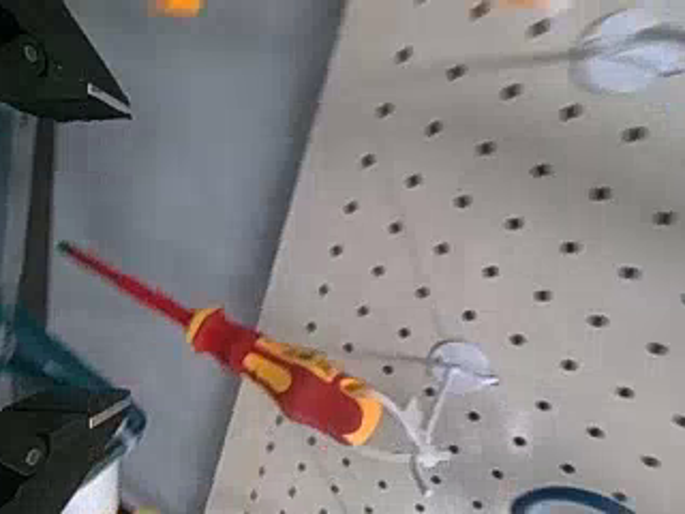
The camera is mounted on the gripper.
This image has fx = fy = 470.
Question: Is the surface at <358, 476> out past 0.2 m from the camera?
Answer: yep

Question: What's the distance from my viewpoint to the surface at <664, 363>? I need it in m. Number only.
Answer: 0.228

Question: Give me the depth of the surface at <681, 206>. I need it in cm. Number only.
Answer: 20.8

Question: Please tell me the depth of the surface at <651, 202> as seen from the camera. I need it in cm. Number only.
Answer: 21.2

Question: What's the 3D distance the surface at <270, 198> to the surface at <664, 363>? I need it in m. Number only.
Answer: 0.253

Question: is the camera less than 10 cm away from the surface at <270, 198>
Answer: nope

